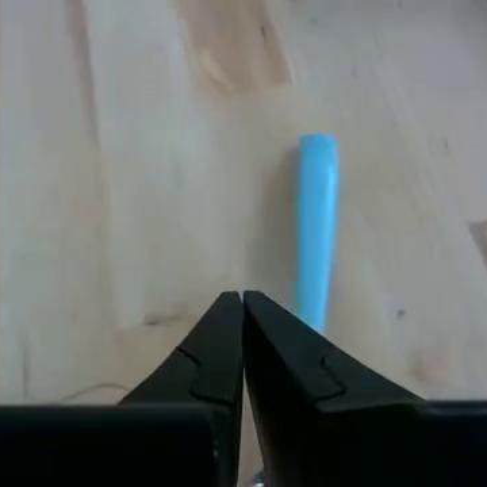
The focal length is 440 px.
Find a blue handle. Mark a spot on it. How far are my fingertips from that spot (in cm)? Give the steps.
Where the fingertips would meet: at (250, 314), depth ≈ 10.9 cm
Blue handle: at (319, 153), depth ≈ 17.2 cm
Forward = object depth - fingertip depth = 17.2 - 10.9 = 6.3 cm
Right of the fingertips ≈ 3.4 cm
Down from the fingertips ≈ -5.2 cm
Distance = √(forward² + right² + down²) = √(6.3² + 3.4² + (-5.2)²) = 8.8 cm
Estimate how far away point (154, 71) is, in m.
0.200
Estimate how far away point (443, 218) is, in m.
0.160
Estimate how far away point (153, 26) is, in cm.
21.1
